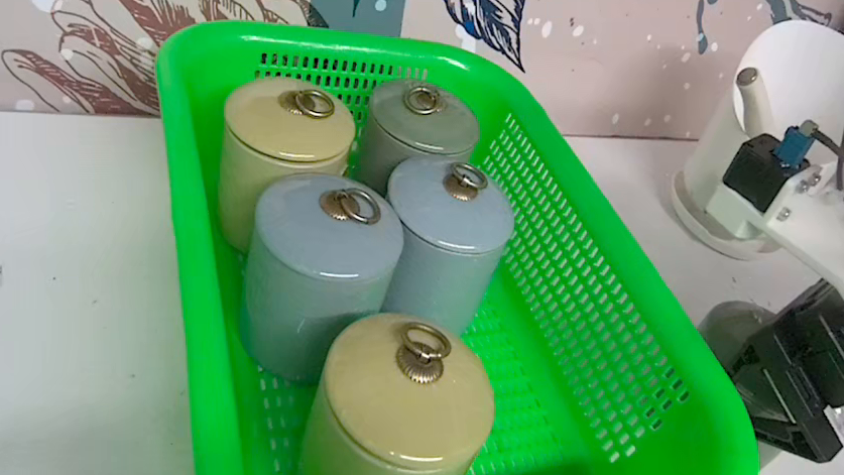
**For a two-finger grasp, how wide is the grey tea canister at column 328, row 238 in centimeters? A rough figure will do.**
7 cm

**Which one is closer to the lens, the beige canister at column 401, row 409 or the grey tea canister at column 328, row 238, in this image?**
The beige canister

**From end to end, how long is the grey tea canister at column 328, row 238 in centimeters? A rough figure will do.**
11 cm

